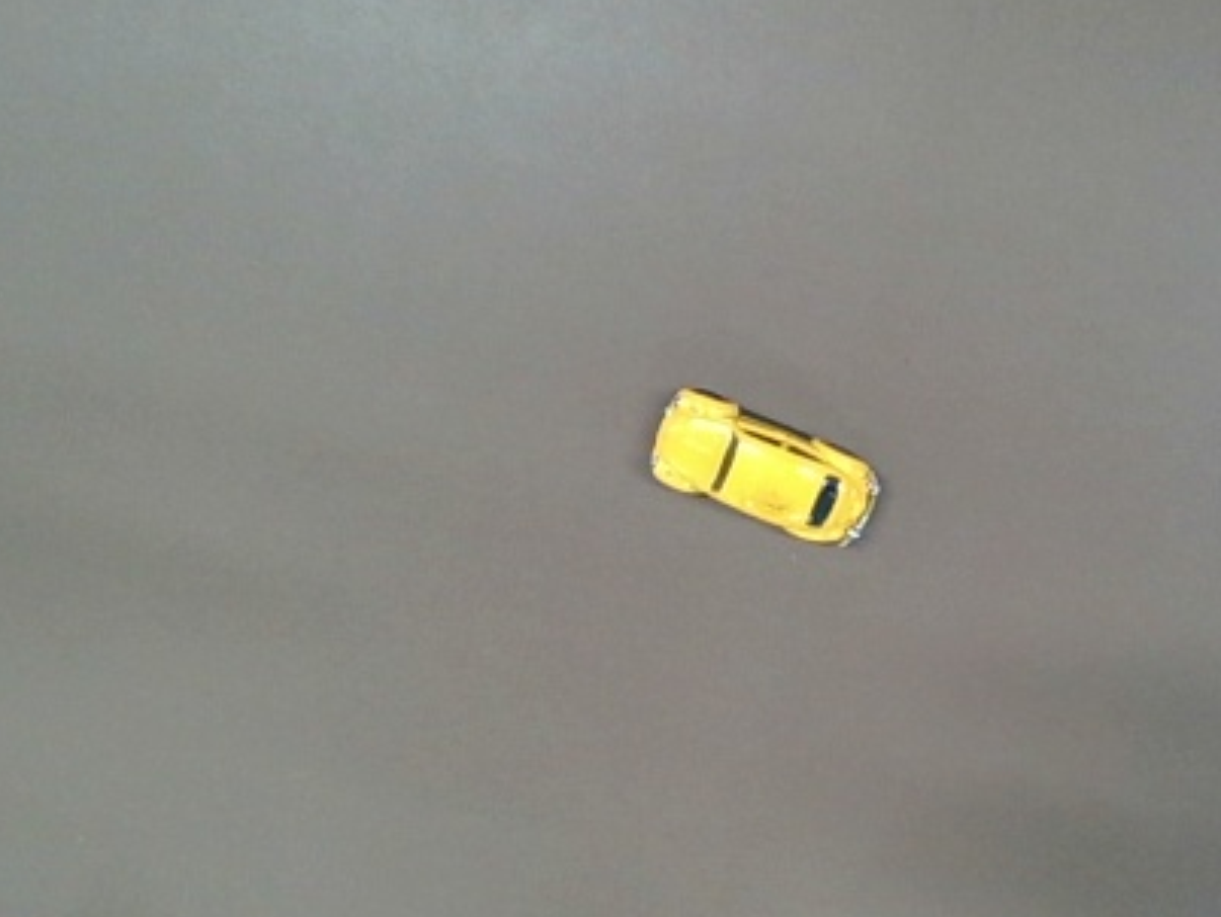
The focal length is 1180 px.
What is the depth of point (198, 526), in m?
0.611
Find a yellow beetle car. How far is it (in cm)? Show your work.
Pixel: (791, 481)
Edges: (661, 428), (870, 512)
Apparent size = √((870 − 661)² + (512 − 428)²) = 225 px
Actual size ≈ 10.7 cm
Depth = focal length × actual size ÷ apparent size = 1180 × 10.7 ÷ 225 = 56.1 cm
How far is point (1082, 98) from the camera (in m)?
0.535
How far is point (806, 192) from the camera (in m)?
0.553
